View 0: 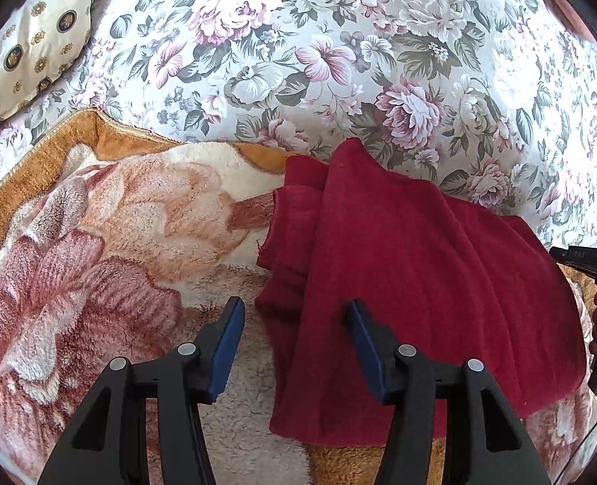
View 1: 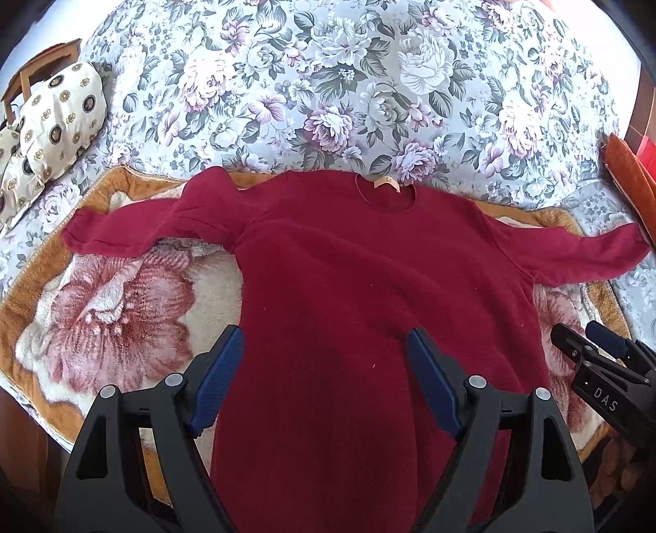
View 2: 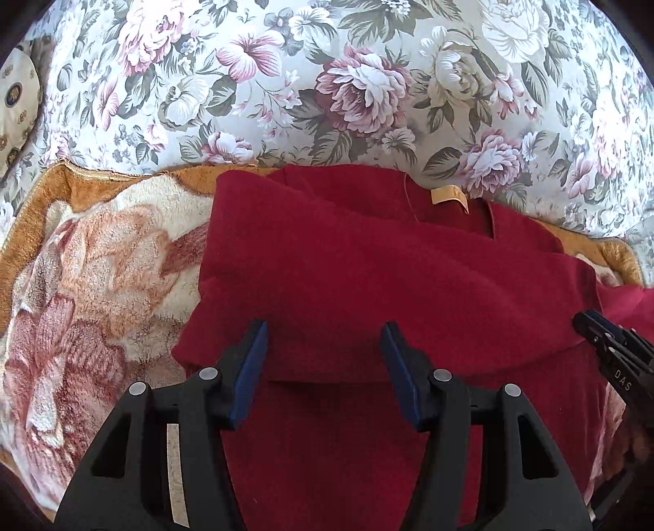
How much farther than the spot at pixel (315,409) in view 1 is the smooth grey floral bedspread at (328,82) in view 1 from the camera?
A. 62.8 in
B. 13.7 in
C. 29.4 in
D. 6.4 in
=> D
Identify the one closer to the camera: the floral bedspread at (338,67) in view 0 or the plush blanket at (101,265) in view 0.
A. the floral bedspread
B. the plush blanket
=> B
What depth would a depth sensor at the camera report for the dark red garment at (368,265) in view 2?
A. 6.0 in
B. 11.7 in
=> A
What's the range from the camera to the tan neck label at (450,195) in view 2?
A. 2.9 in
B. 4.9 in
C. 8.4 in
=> C
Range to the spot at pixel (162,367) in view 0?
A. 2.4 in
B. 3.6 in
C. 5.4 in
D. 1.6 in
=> A
